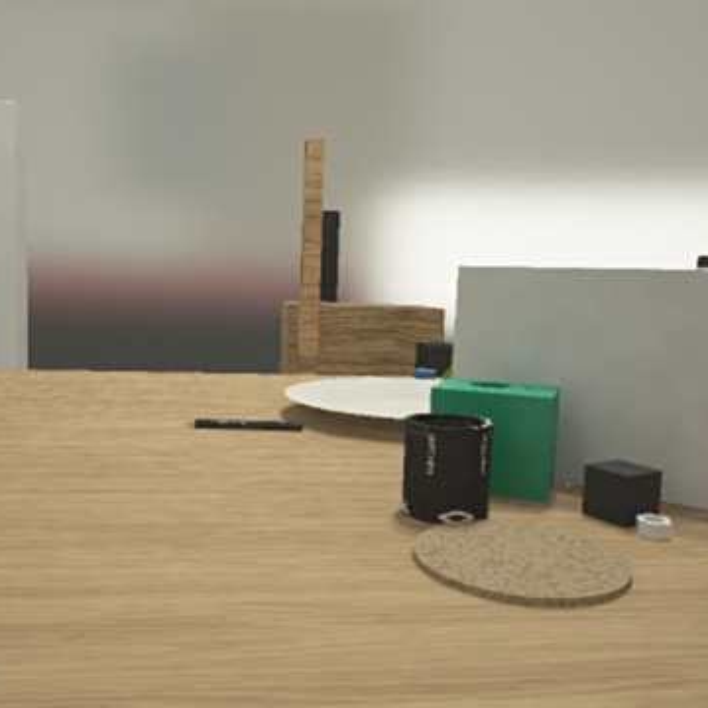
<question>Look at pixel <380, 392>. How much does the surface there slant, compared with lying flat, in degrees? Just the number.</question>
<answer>14</answer>
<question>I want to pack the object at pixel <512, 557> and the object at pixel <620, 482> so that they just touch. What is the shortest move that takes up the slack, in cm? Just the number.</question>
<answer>4.1</answer>
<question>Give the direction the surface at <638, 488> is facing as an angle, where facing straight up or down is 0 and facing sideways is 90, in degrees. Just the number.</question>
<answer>90</answer>
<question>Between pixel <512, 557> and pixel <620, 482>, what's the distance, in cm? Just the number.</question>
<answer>10.1</answer>
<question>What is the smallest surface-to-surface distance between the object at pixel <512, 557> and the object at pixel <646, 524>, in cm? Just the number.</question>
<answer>3.7</answer>
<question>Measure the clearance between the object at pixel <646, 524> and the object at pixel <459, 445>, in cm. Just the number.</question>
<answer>7.9</answer>
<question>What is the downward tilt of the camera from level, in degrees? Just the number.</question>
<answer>6</answer>
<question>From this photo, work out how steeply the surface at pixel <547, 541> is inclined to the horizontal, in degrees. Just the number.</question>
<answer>0</answer>
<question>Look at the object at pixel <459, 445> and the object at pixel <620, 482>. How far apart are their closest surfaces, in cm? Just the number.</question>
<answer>5.7</answer>
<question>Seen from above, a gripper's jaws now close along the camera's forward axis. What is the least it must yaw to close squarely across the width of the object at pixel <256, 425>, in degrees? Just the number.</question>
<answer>4</answer>
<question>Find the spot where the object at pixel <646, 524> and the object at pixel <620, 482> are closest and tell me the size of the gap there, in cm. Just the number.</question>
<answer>0.4</answer>
